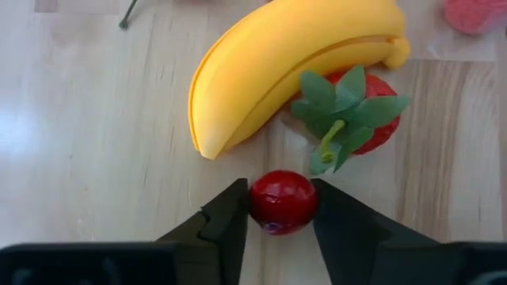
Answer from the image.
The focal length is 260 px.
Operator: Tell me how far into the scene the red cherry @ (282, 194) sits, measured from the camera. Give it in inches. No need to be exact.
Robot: 4 inches from the camera.
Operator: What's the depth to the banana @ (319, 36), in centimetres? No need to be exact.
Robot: I'd estimate 9 centimetres.
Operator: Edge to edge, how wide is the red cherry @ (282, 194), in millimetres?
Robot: Best guess: 25 millimetres.
